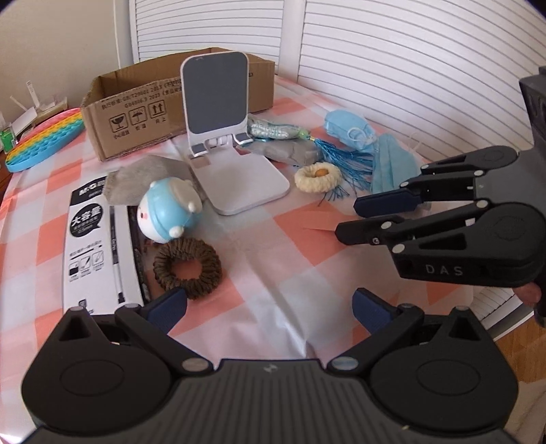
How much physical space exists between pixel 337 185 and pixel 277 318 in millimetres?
145

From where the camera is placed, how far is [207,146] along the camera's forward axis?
0.25 m

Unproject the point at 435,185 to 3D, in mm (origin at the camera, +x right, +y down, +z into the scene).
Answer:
(119, -31, 153)

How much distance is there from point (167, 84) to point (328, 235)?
0.24 m

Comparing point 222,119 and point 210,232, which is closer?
point 210,232

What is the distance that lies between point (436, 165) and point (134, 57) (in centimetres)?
112.2

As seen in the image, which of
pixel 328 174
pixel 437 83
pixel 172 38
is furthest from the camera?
pixel 172 38

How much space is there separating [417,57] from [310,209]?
379 millimetres

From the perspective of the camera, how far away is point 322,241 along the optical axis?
7.55 inches

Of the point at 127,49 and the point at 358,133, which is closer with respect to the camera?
the point at 358,133

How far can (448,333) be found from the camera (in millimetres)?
61

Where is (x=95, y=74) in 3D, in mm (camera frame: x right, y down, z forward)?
(-691, -615, 689)

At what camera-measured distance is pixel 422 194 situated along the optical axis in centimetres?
16.2

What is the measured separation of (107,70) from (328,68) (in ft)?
2.92

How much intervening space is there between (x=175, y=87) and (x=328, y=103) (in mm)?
252

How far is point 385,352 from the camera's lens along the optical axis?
0.204 feet

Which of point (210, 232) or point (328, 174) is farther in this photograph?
point (328, 174)

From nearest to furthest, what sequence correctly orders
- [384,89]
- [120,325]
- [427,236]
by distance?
1. [120,325]
2. [427,236]
3. [384,89]

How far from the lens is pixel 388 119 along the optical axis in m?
0.43

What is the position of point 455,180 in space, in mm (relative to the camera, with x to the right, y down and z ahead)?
(127, -33, 137)

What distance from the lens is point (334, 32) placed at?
1.218 ft

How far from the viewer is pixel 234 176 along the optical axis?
234mm

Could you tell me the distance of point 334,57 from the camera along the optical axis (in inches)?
16.09
